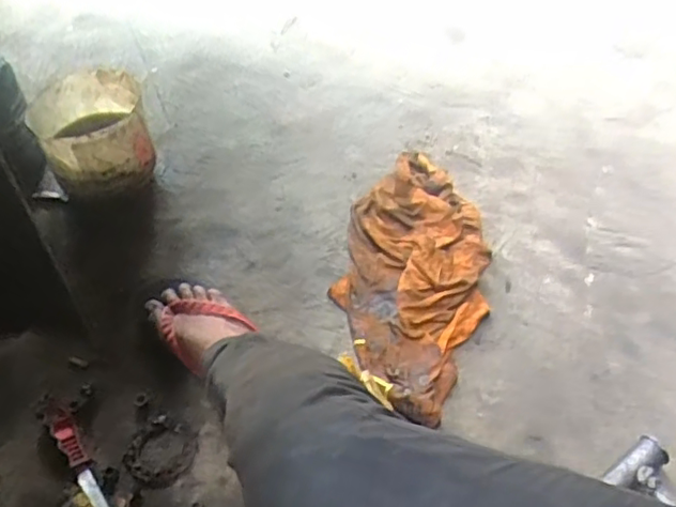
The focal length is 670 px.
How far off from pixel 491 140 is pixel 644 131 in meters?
0.282

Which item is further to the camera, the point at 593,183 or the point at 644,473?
the point at 593,183

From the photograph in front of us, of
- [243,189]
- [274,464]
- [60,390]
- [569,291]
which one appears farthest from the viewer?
[243,189]

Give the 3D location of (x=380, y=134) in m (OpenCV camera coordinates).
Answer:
(0.070, -0.198, 1.108)

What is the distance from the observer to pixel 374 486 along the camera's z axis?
367mm

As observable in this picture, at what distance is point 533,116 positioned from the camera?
111.7cm

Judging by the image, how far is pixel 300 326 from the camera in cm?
90.4

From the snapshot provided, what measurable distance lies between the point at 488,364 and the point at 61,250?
614mm

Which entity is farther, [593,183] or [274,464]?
[593,183]

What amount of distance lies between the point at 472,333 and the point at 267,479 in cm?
55.9

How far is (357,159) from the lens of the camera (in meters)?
1.072

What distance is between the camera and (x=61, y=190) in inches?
40.18

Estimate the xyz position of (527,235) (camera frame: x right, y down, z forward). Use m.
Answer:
(0.283, -0.026, 0.990)

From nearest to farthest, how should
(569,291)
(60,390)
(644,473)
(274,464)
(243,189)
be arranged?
(274,464) → (644,473) → (60,390) → (569,291) → (243,189)

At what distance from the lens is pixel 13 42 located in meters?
1.266

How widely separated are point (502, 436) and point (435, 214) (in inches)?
12.78

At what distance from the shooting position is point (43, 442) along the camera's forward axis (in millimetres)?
779

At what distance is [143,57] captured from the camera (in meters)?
1.205

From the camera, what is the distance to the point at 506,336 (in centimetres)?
90.2

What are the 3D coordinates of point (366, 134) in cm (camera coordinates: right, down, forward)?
(4.7, -19.8, 110.4)

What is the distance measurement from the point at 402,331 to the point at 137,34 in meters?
0.759

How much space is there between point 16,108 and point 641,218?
0.950 m

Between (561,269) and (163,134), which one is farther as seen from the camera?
(163,134)
